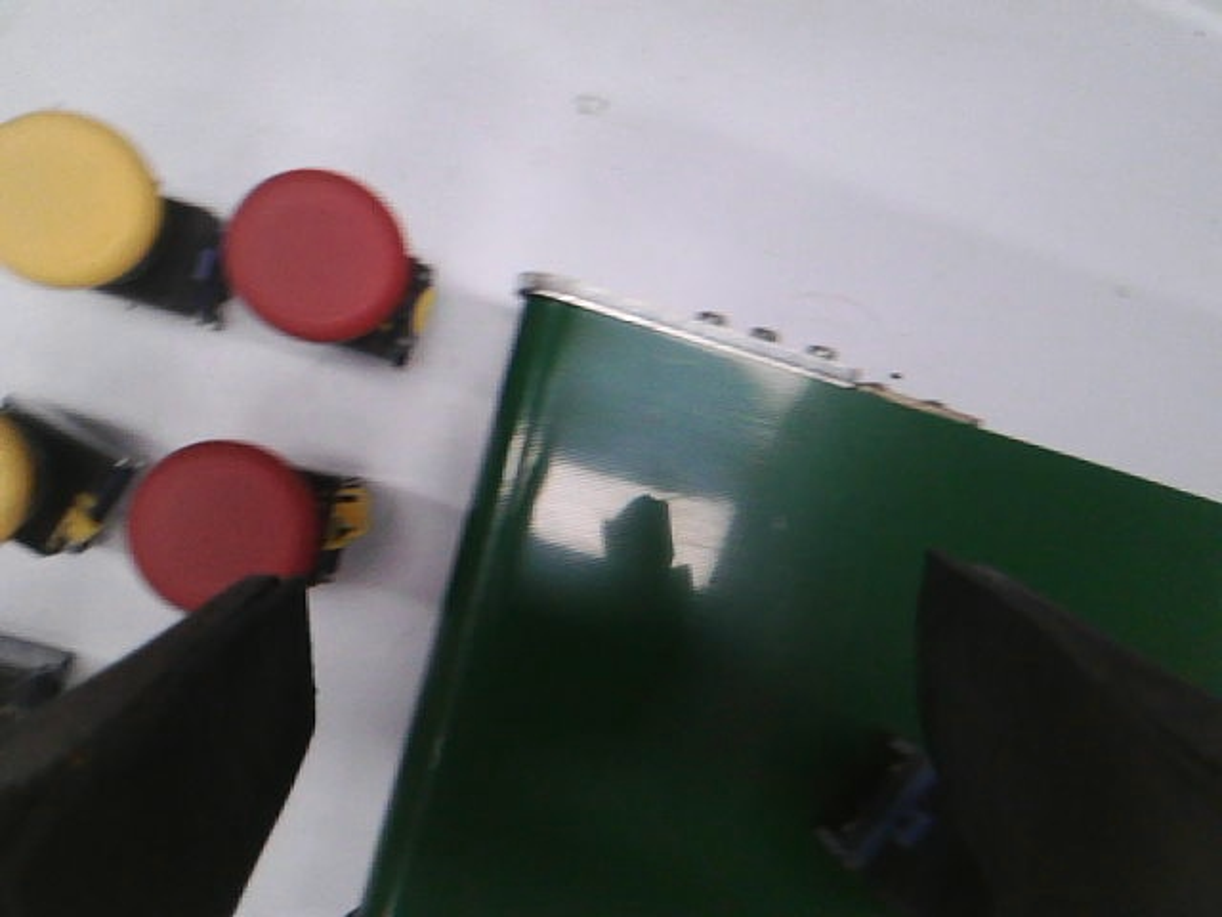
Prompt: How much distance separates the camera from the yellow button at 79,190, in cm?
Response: Looks like 19.4 cm.

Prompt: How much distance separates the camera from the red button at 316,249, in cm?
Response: Looks like 20.0 cm.

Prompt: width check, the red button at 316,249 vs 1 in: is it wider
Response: Yes.

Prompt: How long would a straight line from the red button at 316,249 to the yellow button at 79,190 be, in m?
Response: ~0.048 m

